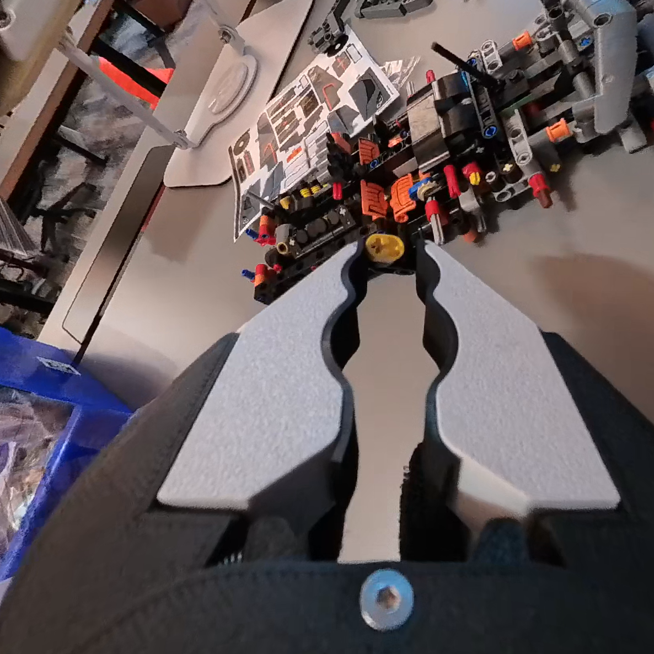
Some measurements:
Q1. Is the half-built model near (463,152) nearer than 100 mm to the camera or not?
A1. No

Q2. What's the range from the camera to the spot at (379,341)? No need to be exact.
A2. About 238 mm

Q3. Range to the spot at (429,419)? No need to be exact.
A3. About 76 mm

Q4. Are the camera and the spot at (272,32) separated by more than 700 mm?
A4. No

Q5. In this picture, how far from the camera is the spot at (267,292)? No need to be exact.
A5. About 280 mm

